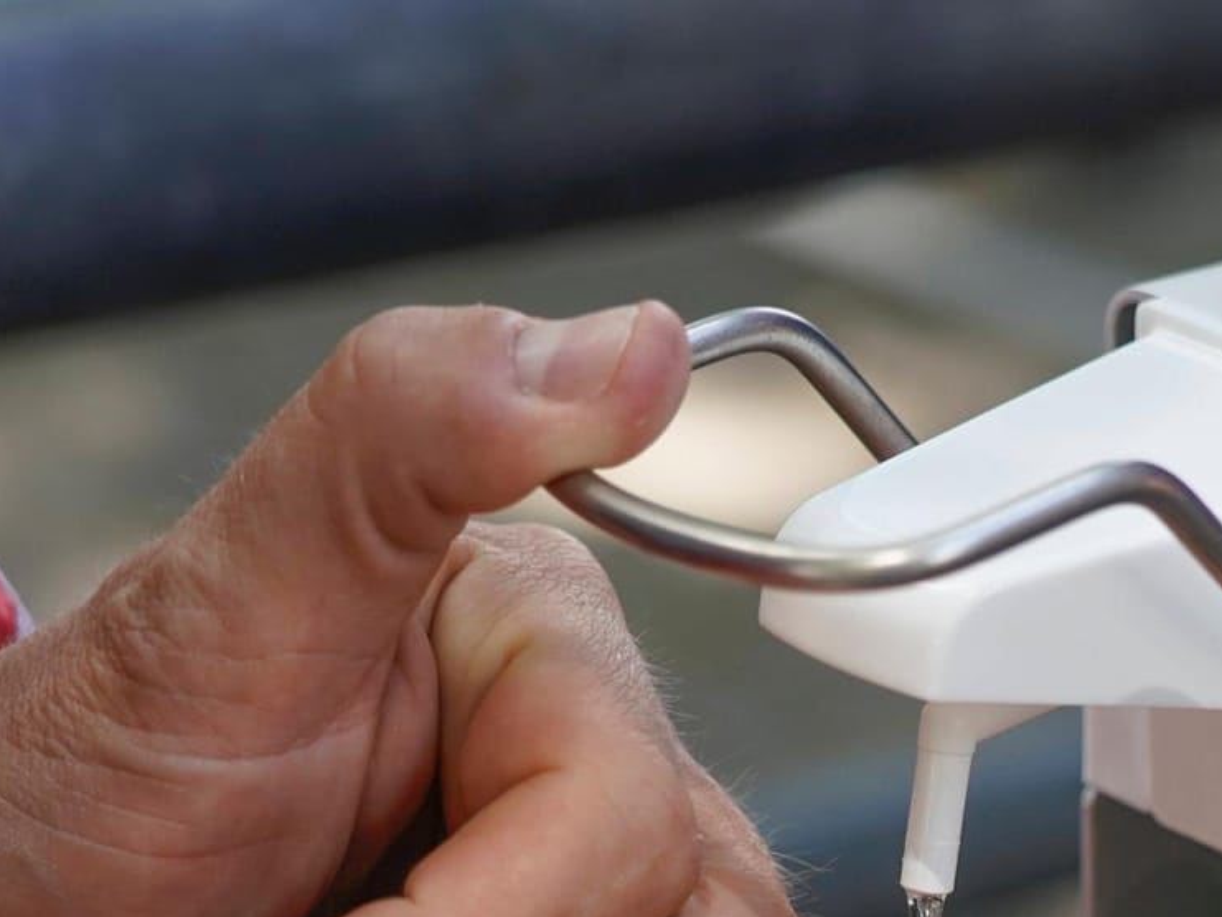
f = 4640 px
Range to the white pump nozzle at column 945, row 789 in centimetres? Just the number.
65.5
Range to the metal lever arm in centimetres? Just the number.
59.9
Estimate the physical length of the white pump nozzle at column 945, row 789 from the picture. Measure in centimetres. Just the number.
2.8
